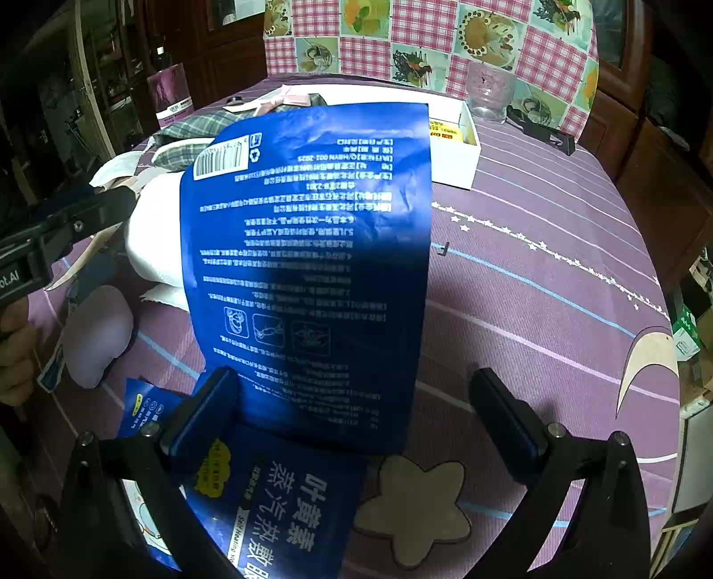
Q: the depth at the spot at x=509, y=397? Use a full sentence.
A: In this image, the depth of the spot at x=509, y=397 is roughly 8.1 cm.
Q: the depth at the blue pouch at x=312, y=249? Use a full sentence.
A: In this image, the depth of the blue pouch at x=312, y=249 is roughly 8.0 cm.
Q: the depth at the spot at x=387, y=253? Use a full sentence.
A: In this image, the depth of the spot at x=387, y=253 is roughly 7.5 cm.
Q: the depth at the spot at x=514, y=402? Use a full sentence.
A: In this image, the depth of the spot at x=514, y=402 is roughly 7.8 cm.
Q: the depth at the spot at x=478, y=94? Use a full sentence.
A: In this image, the depth of the spot at x=478, y=94 is roughly 30.5 cm.
